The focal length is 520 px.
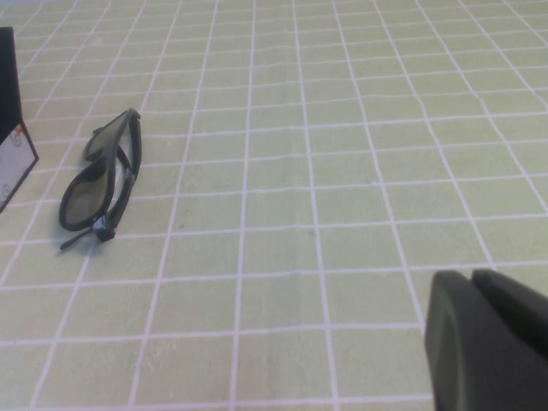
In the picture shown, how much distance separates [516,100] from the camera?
425mm

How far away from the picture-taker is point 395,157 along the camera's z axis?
14.92 inches

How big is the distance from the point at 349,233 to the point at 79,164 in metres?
0.219

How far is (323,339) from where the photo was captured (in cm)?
26.7

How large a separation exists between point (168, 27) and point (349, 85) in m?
0.253

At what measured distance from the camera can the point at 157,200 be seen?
1.193 feet

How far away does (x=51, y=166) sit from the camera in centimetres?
40.5

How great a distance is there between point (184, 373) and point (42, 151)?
252 millimetres

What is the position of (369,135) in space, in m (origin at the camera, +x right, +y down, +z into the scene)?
(0.075, -0.063, 0.402)

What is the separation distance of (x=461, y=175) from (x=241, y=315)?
18.4cm

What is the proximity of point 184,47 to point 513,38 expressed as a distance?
33.3 centimetres

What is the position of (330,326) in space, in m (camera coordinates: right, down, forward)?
(0.030, 0.058, 0.273)

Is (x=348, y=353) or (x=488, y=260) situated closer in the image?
(x=348, y=353)

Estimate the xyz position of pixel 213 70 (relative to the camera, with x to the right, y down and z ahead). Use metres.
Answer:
(-0.057, -0.143, 0.510)

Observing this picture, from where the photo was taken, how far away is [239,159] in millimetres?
392

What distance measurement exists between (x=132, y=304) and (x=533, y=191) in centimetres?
26.1

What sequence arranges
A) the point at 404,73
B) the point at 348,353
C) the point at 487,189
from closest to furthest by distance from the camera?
1. the point at 348,353
2. the point at 487,189
3. the point at 404,73

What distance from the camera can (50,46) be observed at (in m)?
0.583

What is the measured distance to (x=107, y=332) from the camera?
283mm

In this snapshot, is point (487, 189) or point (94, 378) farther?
point (487, 189)

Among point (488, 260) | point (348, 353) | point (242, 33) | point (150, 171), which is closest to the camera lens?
point (348, 353)

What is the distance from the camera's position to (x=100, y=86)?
0.502 metres

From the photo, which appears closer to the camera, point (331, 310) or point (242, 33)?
point (331, 310)
